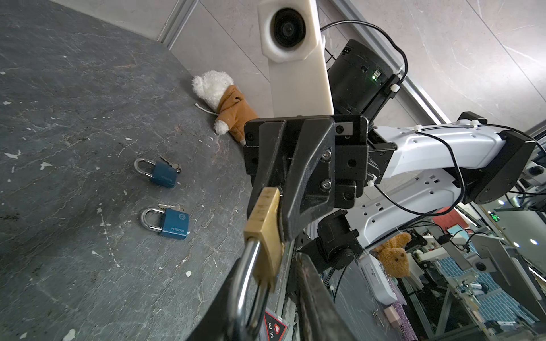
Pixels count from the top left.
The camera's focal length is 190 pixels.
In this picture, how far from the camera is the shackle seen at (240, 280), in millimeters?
61mm
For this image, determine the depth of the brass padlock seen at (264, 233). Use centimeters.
7cm
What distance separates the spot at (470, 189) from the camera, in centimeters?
32cm
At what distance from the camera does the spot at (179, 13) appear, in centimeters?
65cm
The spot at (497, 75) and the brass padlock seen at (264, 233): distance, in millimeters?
805mm
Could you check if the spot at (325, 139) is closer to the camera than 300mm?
yes
